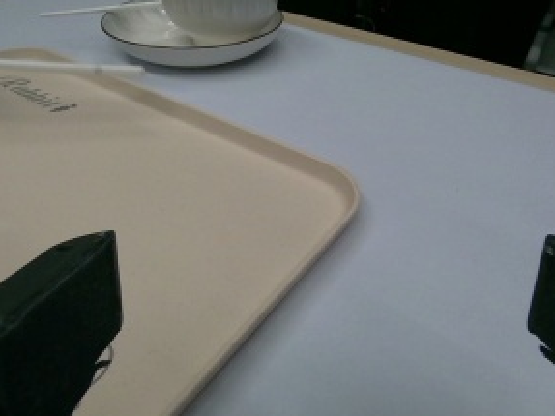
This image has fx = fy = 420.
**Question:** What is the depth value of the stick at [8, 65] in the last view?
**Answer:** About 33.6 cm.

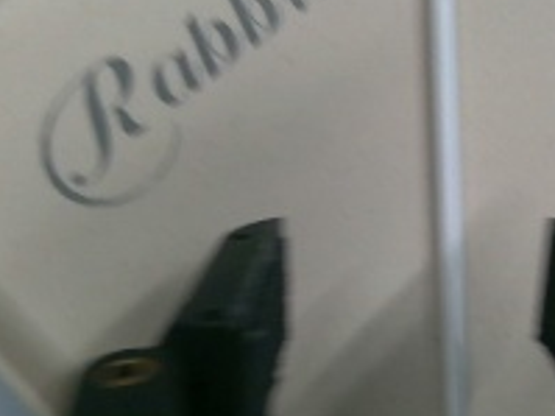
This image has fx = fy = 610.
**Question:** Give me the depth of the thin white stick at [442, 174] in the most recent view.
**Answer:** I'd say 13.5 cm.

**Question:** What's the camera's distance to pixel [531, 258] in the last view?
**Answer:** The depth is 12.6 cm.

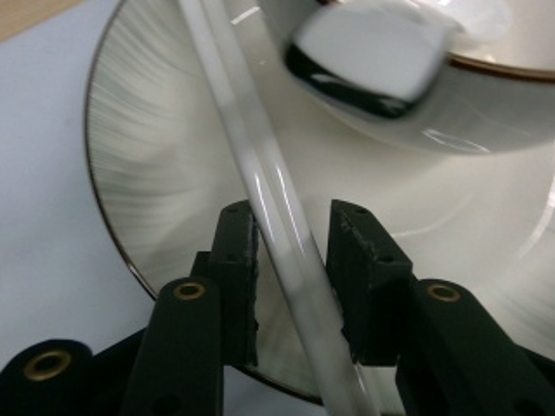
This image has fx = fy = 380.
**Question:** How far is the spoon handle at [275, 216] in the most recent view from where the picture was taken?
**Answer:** Looks like 9.1 cm.

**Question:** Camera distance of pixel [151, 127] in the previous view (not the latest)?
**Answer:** It's 14.1 cm away.

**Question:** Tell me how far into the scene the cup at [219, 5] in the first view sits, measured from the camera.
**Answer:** About 35.9 cm from the camera.

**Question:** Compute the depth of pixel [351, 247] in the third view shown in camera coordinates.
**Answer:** I'd say 8.1 cm.

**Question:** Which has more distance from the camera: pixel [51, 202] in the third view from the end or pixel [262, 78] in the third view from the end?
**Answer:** It would be pixel [262, 78] in the third view from the end.

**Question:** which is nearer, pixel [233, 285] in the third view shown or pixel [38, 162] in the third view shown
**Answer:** That would be pixel [233, 285] in the third view shown.

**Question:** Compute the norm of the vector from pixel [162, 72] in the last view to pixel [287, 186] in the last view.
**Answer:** 7.3 cm

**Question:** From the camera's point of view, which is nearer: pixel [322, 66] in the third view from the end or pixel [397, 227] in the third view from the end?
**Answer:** Pixel [397, 227] in the third view from the end is closest.

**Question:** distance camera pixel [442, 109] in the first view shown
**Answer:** Maybe 33.9 cm.

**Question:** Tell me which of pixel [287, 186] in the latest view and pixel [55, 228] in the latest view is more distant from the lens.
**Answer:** Pixel [55, 228] in the latest view is more distant.

